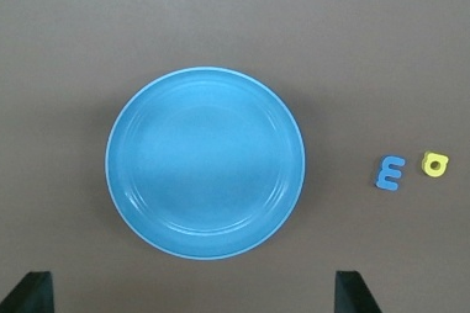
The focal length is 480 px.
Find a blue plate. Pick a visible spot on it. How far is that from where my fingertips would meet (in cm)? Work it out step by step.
Where the fingertips would meet: at (195, 282), depth ~ 16.4 cm
Blue plate: at (206, 148), depth ~ 49.1 cm
Ahead = object depth - fingertip depth = 49.1 - 16.4 = 32.7 cm
Right of the fingertips ~ -0.9 cm
Down from the fingertips ~ -1.4 cm
Distance = sqrt(ahead**2 + right**2 + down**2) = sqrt(32.7**2 + (-0.9)**2 + (-1.4)**2) = 32.7 cm
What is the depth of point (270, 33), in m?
0.485
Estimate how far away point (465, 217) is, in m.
0.529
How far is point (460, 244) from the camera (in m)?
0.534
